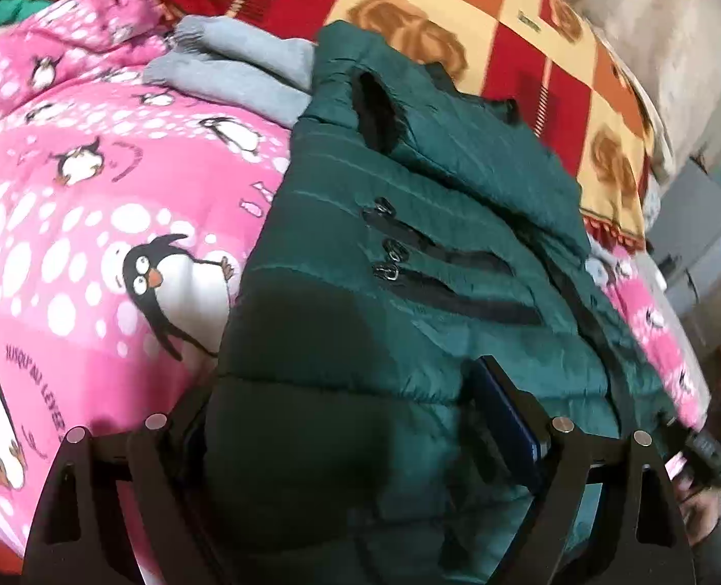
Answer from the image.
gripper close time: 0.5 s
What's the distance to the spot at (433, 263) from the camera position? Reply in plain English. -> The depth is 16.1 cm.
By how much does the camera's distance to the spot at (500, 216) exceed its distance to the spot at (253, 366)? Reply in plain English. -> The spot at (500, 216) is farther by 17.6 cm.
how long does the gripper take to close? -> 0.5 s
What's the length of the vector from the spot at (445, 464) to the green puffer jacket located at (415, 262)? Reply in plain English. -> approx 9.5 cm
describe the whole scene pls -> A dark green puffer jacket with black zips is spread over pink bedding printed with penguins and white spots. Some folded grey fabric and a red, orange and cream patterned cloth lie behind it. Dark gripper fingers show at the bottom, and part of a hand and another dark device are at the right edge.
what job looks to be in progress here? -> It looks like someone is folding or laying out a piece of clothing on a bed.
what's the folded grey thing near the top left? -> It looks like a folded piece of grey fabric, maybe clothing.
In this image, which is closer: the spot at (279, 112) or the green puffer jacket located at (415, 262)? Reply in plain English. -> It looks like the green puffer jacket located at (415, 262) is nearer.
